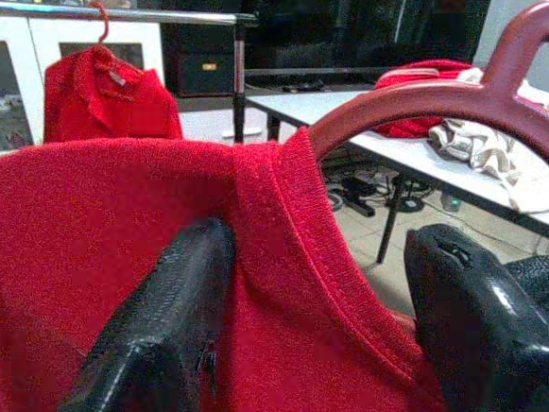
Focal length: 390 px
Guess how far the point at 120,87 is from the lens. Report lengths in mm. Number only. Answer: 748
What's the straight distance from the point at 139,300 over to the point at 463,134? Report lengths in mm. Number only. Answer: 660
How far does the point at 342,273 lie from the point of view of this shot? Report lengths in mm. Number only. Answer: 84
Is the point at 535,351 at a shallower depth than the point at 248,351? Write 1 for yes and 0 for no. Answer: 1
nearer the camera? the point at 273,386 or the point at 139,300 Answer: point at 139,300
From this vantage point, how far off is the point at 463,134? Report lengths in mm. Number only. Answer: 621
